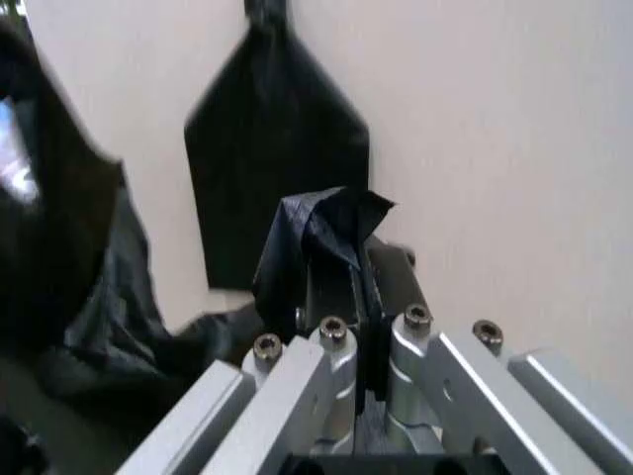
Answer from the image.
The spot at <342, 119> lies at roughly 458 millimetres from the camera.
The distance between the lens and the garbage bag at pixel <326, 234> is 118 millimetres.
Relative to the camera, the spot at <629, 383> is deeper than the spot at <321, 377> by 393 millimetres.
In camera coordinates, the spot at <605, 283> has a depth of 441 millimetres.
